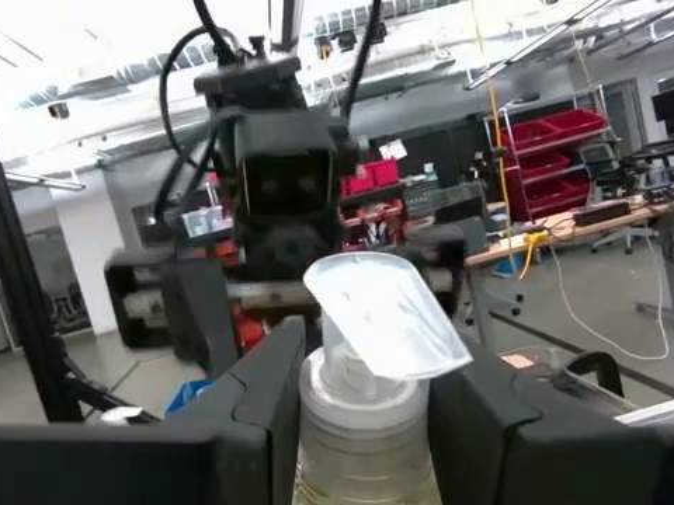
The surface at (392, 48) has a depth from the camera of 474 centimeters.
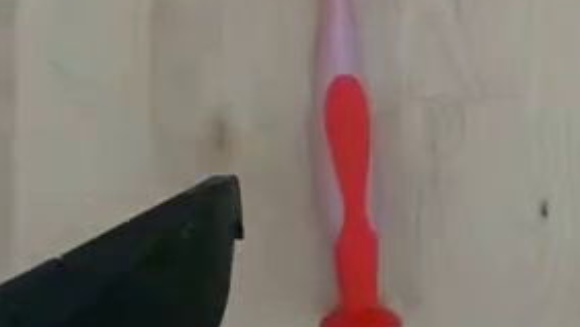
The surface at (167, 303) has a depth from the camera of 9 centimeters.
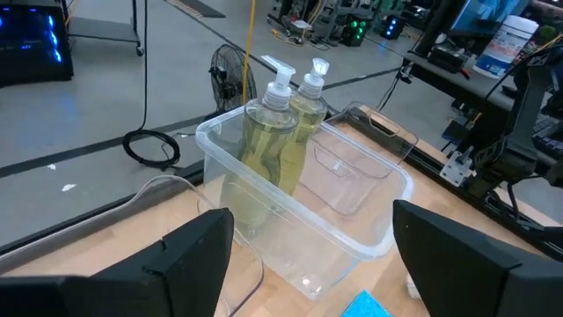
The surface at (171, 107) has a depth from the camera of 216 centimeters.
